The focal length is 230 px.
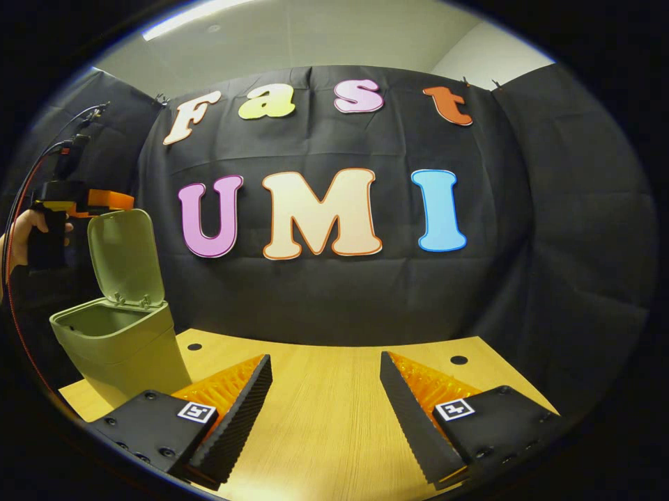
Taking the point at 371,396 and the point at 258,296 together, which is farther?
the point at 258,296

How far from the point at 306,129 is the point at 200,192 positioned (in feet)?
1.562

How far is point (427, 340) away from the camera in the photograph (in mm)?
684

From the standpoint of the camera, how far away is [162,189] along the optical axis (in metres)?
0.712

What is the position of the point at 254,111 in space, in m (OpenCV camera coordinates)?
(-0.316, -0.645, 0.686)

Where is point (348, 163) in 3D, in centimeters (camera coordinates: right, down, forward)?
(4.7, -32.9, 68.7)

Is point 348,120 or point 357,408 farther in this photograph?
point 348,120

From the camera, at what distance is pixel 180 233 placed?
716mm

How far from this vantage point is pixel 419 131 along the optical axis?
66.7 cm

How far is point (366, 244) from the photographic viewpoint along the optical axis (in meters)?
0.686

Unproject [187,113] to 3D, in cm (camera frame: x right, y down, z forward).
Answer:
(-71.1, -77.9, 69.1)

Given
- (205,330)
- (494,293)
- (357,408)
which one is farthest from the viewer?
(205,330)

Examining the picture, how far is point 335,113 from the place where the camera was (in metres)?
0.685

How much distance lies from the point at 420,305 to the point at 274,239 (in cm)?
54.3

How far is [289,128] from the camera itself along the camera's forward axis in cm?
68.6

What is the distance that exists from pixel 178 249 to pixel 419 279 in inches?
35.73

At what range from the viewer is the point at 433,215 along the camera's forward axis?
2.184 feet

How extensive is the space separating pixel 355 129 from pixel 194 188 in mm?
659

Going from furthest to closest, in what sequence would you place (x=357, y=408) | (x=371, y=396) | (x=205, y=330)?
(x=205, y=330) → (x=371, y=396) → (x=357, y=408)

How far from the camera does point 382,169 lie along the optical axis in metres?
0.681

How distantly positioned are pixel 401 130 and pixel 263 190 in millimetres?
554

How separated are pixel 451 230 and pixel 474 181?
0.792ft

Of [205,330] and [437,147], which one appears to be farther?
[205,330]
